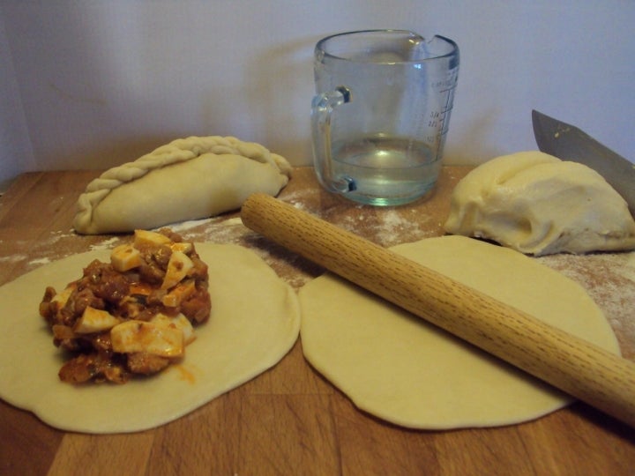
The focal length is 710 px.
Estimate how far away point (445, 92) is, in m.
0.402
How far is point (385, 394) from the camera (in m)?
0.280
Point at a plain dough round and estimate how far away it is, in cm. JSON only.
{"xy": [431, 355], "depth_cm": 29.9}
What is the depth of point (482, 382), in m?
0.286
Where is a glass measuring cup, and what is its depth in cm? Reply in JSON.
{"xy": [382, 113], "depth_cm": 43.3}
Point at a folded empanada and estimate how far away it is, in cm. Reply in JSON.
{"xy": [179, 185], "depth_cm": 38.6}
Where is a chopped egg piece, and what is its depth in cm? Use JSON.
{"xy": [148, 338], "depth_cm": 28.7}
